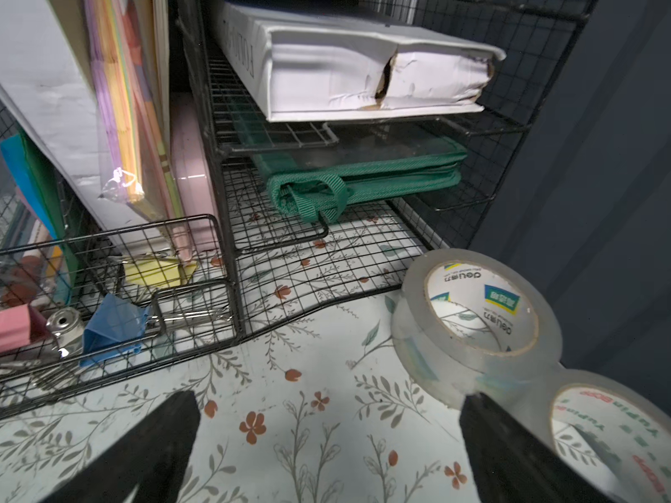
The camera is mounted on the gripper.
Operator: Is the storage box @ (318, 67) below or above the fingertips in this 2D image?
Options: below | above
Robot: above
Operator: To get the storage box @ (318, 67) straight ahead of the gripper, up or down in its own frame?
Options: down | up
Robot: up
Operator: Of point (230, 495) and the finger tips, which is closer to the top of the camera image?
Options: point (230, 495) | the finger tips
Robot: the finger tips
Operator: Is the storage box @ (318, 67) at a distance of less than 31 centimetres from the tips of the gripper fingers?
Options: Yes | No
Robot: Yes
